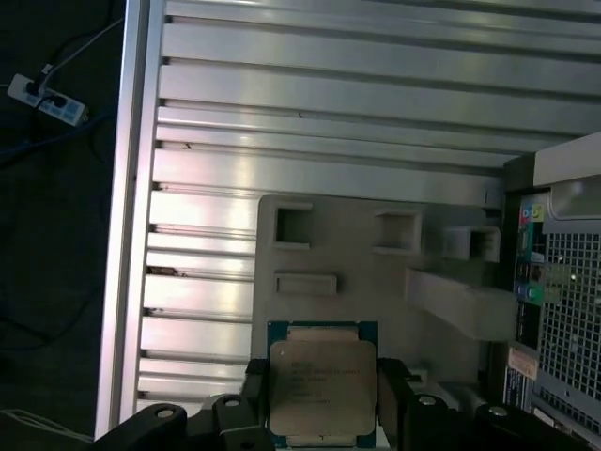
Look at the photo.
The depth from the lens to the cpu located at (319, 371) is fifteen centimetres.
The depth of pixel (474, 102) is thirty-five centimetres.
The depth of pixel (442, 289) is twenty-six centimetres.
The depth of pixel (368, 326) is sixteen centimetres.
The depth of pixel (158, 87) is thirty-five centimetres.
